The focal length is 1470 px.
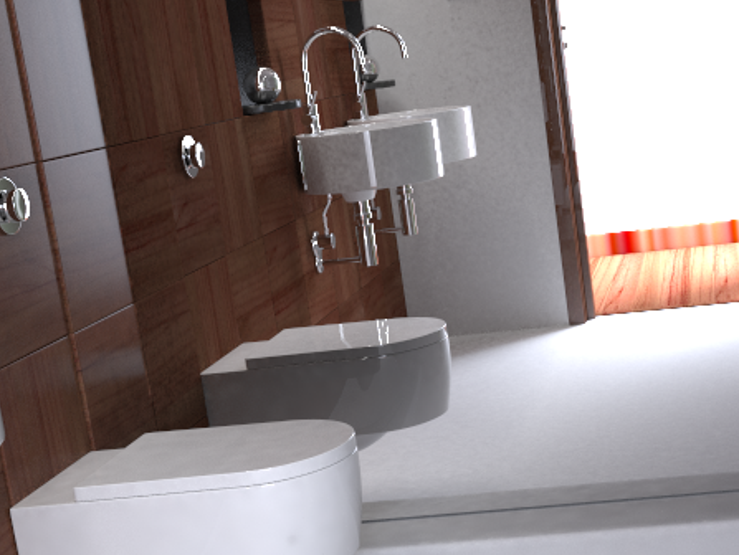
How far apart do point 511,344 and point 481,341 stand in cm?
6

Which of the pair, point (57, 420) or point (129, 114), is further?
point (129, 114)

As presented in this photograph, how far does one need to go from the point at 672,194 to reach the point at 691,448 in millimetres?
512

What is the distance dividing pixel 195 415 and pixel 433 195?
2.24 feet

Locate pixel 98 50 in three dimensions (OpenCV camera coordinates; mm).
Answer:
(-527, -446, 2987)

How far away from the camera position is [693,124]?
2.75 meters

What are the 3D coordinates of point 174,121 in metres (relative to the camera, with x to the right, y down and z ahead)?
(-0.38, -0.31, 2.98)

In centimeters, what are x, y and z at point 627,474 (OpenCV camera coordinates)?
(52, 40, 290)

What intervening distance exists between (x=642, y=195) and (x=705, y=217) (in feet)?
0.42

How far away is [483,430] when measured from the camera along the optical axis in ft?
9.69

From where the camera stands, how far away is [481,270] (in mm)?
2893

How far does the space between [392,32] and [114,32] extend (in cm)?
55

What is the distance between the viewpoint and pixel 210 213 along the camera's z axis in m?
3.00

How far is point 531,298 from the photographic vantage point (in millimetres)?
2882

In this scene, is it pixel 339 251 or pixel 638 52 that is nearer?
pixel 638 52

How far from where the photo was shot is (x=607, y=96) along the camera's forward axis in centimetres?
278

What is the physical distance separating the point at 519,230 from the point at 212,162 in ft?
2.06

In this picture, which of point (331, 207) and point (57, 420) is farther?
point (331, 207)

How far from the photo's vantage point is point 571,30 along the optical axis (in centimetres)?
277

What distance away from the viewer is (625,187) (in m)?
2.80

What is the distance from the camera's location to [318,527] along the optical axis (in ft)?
8.02
